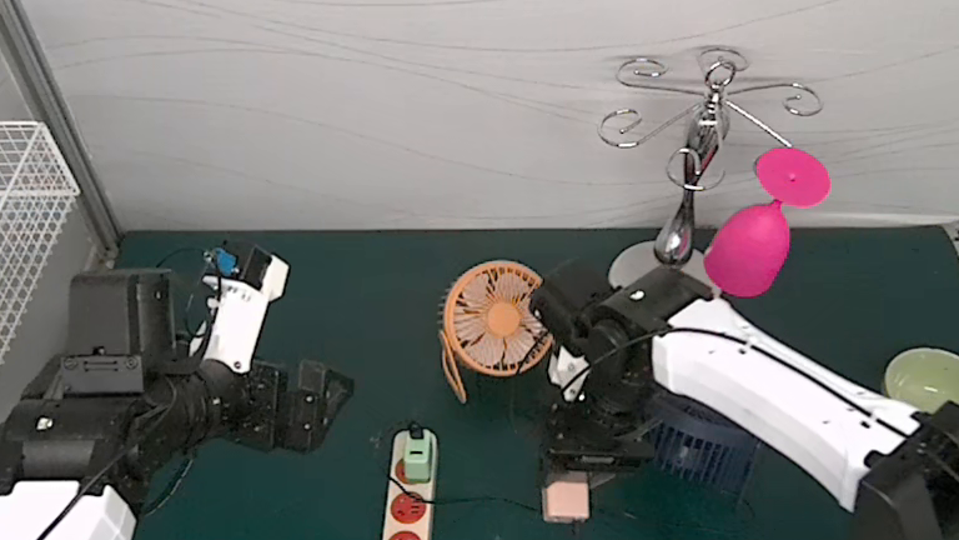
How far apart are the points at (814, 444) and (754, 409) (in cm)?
4.8
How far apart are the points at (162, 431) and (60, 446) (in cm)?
5.7
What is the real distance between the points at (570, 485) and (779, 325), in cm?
42.2
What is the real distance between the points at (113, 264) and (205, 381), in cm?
68.3
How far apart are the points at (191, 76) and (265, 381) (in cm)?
56.8
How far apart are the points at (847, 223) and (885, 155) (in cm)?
10.9
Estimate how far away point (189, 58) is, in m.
1.052
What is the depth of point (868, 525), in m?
0.534
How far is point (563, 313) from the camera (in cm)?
75.8
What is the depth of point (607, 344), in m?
0.668
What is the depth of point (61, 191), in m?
0.803
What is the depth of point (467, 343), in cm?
102.1
